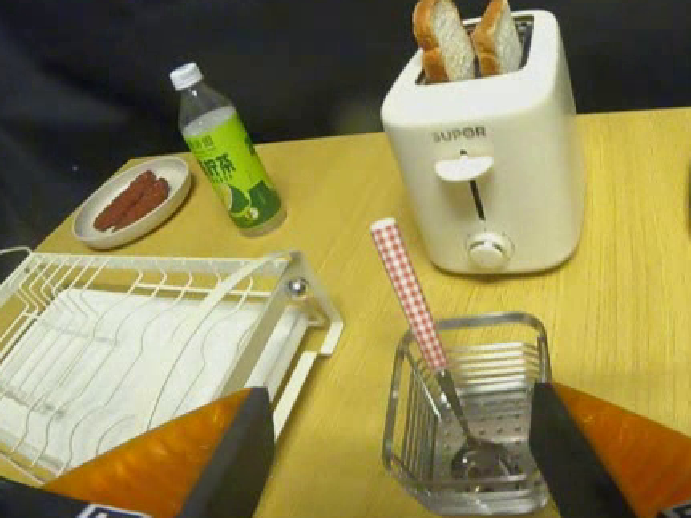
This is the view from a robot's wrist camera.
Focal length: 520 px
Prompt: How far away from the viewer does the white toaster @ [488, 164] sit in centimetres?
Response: It's roughly 31.3 cm from the lens.

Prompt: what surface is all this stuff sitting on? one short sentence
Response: It's all on a light wood-grain tabletop.

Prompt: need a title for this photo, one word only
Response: Breakfast

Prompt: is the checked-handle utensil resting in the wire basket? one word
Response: Yes

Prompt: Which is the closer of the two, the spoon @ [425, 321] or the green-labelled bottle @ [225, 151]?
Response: Looks like the spoon.

